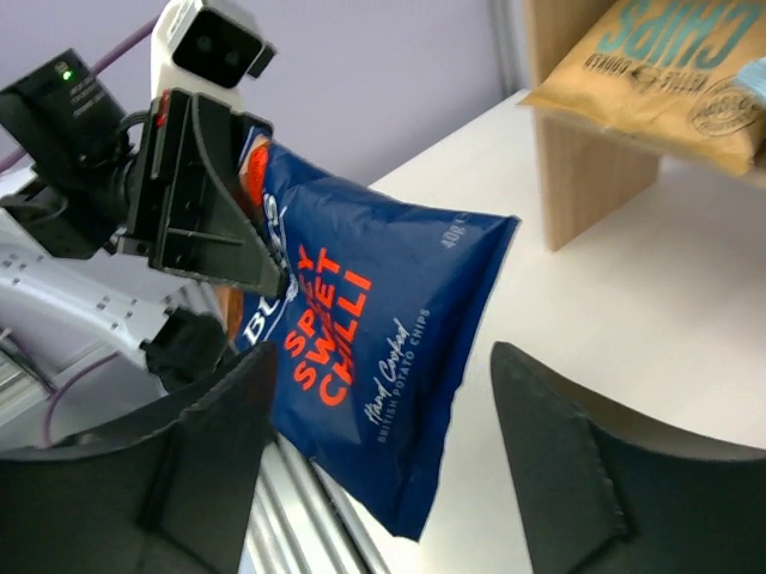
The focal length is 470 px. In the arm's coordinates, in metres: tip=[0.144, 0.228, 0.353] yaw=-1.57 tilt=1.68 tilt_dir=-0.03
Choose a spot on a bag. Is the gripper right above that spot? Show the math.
Bag: at (359, 347)
Going straight down, the gripper lands at: (401, 389)
Error right in the image ≈ -0.013 m
Error up in the image ≈ 0.017 m
Image right, in the arm's axes = (cos(yaw), sin(yaw)) = (cos(-1.57), sin(-1.57)) = (0.001, -1.000)
Image up, in the arm's axes = (-sin(yaw), cos(yaw)) = (1.000, 0.001)
Move = error right · image right + error up · image up = -0.013 · (0.001, -1.000) + 0.017 · (1.000, 0.001) = (0.017, 0.013) m
Goal = tip + move = (0.144, 0.228) + (0.017, 0.013) = (0.161, 0.241) m
Length of the move = √(0.017² + 0.013²) = 0.021 m
Lined up (within 0.02 m)? 0.021 ≥ 0.02, so no
